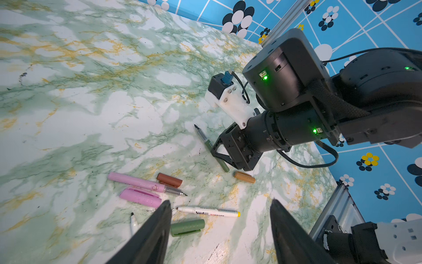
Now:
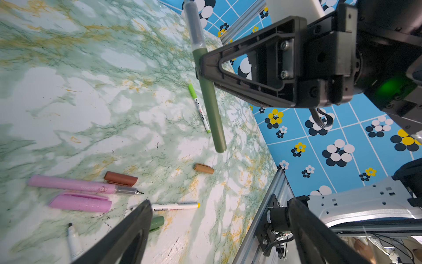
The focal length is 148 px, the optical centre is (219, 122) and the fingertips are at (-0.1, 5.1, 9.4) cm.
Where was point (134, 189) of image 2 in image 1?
[179, 190]
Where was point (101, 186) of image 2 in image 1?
[154, 185]
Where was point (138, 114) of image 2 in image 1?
[184, 124]
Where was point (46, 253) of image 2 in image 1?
[116, 234]
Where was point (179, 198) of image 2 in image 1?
[219, 204]
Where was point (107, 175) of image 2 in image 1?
[159, 176]
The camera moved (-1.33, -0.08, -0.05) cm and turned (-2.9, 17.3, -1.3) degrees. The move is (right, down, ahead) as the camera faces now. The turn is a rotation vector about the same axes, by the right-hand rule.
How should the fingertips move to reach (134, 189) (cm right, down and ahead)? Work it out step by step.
Same point in image 1: (179, 190)
Lens distortion: small
With the camera's turn undone = (179, 190) rotated by (2.9, -17.3, 1.3) degrees = (125, 188)
Shift in x = 125 - 134 = -9 px, too small to triangulate
Depth by eye ≈ 22.5 cm
Right of the camera ≈ -13.1 cm
Down from the camera ≈ 9.5 cm
Offset = (right, down, depth) - fingertips = (-13.1, 9.5, 22.5) - (-0.1, 5.1, 9.4) = (-13.0, 4.4, 13.1) cm
Between the fingers? no
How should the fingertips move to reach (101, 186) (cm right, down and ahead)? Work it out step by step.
Same point in image 1: (154, 185)
Lens distortion: small
With the camera's turn undone = (154, 185) rotated by (2.9, -17.3, 1.3) degrees = (91, 186)
Shift in x = 91 - 101 = -10 px
Pixels from centre = 91 - 219 = -128 px
Depth = (focal length * move right - pixels from centre * move ahead) / shift = (148 * (-1.33) - (-128) * (-0.05)) / (-10) = (-196.84 - 6.4) / (-10) = -203.24 / (-10) = 20.3 cm
Right of the camera ≈ -16.3 cm
Down from the camera ≈ 8.3 cm
Offset = (right, down, depth) - fingertips = (-16.3, 8.3, 20.3) - (-0.1, 5.1, 9.4) = (-16.2, 3.2, 10.9) cm
Between the fingers? no
